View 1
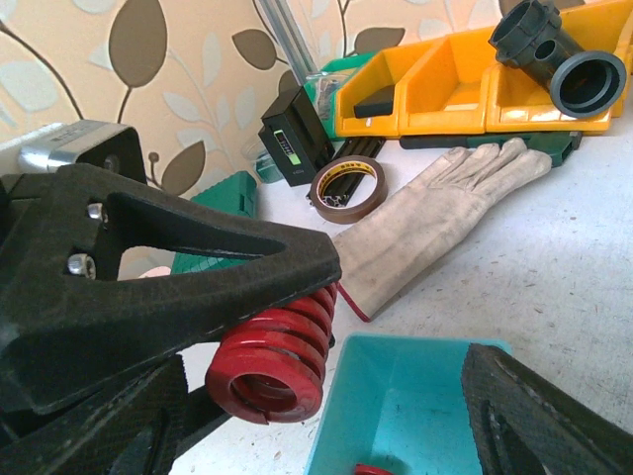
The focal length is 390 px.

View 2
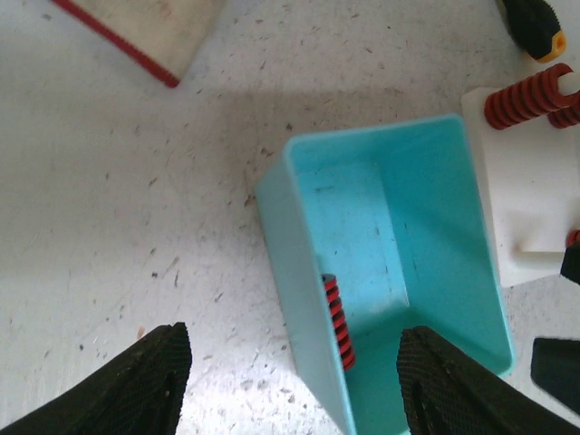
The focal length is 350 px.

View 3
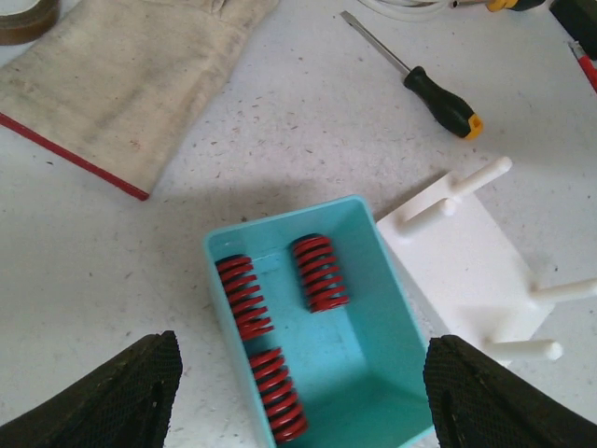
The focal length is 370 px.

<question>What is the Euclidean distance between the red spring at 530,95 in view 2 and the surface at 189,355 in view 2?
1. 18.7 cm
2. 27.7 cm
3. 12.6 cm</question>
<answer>2</answer>
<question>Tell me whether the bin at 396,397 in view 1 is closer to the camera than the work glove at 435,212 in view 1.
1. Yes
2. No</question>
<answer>1</answer>
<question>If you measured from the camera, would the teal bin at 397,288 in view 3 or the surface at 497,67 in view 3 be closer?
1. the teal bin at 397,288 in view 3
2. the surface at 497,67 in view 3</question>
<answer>1</answer>
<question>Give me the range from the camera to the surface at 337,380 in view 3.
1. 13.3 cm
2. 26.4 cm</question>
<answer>2</answer>
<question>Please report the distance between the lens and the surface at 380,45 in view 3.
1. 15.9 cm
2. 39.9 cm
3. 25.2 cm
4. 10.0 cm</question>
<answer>2</answer>
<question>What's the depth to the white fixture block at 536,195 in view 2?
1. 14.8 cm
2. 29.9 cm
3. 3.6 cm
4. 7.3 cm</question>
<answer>2</answer>
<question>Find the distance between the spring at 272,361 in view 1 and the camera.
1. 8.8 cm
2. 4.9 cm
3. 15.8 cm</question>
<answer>1</answer>
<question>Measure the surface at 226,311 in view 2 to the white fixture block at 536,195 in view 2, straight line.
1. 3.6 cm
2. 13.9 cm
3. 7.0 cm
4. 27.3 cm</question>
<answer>4</answer>
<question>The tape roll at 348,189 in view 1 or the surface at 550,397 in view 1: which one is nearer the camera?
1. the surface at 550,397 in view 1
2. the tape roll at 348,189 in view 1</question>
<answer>1</answer>
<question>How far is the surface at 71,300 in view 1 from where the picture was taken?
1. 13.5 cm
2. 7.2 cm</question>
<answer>2</answer>
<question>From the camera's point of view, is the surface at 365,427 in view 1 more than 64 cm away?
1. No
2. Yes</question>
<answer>1</answer>
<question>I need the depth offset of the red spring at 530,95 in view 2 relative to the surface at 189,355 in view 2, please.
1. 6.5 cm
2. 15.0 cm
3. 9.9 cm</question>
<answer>2</answer>
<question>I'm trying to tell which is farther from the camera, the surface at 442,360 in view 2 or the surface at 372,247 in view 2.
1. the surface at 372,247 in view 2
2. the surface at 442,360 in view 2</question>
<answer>1</answer>
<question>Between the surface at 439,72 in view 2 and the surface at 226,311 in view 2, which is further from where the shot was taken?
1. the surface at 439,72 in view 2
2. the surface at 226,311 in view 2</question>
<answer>1</answer>
